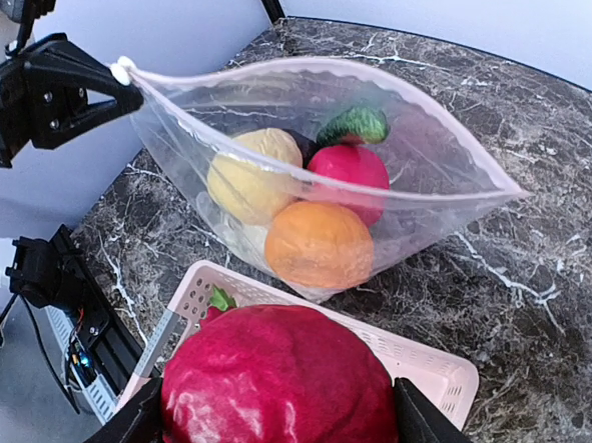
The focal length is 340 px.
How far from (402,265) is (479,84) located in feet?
1.074

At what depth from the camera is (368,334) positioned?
0.887 feet

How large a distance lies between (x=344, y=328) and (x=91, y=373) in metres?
0.490

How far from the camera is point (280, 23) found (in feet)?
2.376

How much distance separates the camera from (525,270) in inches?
12.48

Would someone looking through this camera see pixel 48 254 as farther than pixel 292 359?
Yes

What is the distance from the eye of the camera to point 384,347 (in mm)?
285

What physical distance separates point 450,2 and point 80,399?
34.90 inches

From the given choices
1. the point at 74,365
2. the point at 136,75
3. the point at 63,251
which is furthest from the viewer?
the point at 63,251

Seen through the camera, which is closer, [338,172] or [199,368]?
[199,368]

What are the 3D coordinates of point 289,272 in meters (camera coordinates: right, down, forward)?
(-0.005, 0.040, 0.271)

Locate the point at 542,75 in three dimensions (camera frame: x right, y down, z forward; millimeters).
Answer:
(408, -239, 430)

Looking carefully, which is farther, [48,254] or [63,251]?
[63,251]

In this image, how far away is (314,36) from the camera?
2.138 ft

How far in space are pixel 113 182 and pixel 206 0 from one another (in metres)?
0.446

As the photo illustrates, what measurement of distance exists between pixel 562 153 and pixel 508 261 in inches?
7.39

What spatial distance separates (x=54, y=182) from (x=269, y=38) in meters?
0.558

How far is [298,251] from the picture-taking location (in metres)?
0.251

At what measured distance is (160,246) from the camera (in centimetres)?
49.0

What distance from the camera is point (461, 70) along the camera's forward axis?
48.3 cm

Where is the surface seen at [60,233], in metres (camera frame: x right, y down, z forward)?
(-0.489, 0.024, 0.597)

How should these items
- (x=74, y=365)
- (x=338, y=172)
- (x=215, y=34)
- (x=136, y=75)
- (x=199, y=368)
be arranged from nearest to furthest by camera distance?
1. (x=199, y=368)
2. (x=136, y=75)
3. (x=338, y=172)
4. (x=74, y=365)
5. (x=215, y=34)

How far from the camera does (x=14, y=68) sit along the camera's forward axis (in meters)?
0.142
